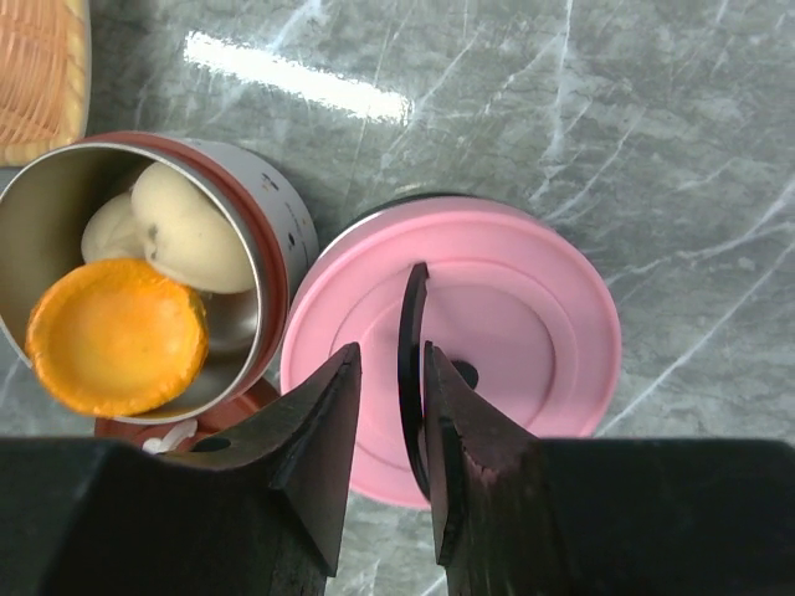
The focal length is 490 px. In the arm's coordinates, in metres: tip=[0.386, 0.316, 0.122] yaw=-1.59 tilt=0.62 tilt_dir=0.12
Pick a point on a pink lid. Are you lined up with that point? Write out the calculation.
Pink lid: pixel (522, 311)
Spot straight below the gripper: (389, 355)
Gap right in the picture ≈ 0.042 m
Gap up in the picture ≈ 0.008 m
Picture right, in the arm's axes = (cos(yaw), sin(yaw)) = (cos(-1.59), sin(-1.59)) = (-0.019, -1.000)
Picture up, in the arm's axes = (-sin(yaw), cos(yaw)) = (1.000, -0.019)
Move = gap right × picture right + gap up × picture up = 0.042 × (-0.019, -1.000) + 0.008 × (1.000, -0.019) = (0.007, -0.042) m
Goal = tip + move = (0.386, 0.316) + (0.007, -0.042) = (0.393, 0.274) m
Distance to move = √(0.007² + (-0.042)²) = 0.043 m
Lined up (within 0.02 m)? 0.043 ≥ 0.02, so no
